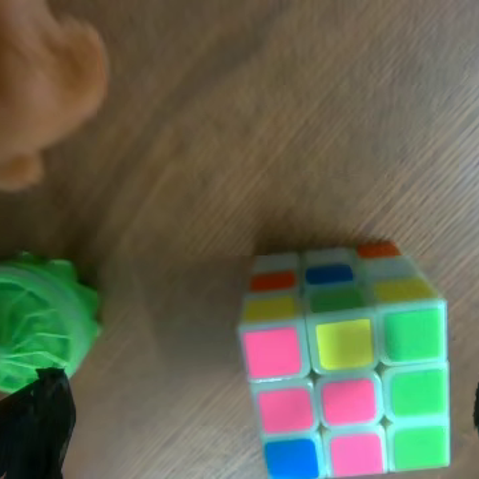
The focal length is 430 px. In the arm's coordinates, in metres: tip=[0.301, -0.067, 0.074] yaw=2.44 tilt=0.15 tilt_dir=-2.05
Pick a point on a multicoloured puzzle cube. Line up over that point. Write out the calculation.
Multicoloured puzzle cube: pixel (342, 327)
Where the gripper would land: (266, 340)
Gap right in the image: about 0.021 m
Gap up in the image: about 0.005 m
Image right, in the arm's axes = (cos(yaw), sin(yaw)) = (cos(2.44), sin(2.44)) = (-0.764, 0.645)
Image up, in the arm's axes = (-sin(yaw), cos(yaw)) = (-0.645, -0.764)
Move = gap right * image right + gap up * image up = 0.021 * (-0.764, 0.645) + 0.005 * (-0.645, -0.764) = (-0.019, 0.010) m
New position = tip + move = (0.301, -0.067) + (-0.019, 0.010) = (0.282, -0.057) m
Length of the move = sqrt((-0.019)^2 + 0.010^2) = 0.021 m
Lined up before moving (within 0.02 m)? 0.021 >= 0.02, so no
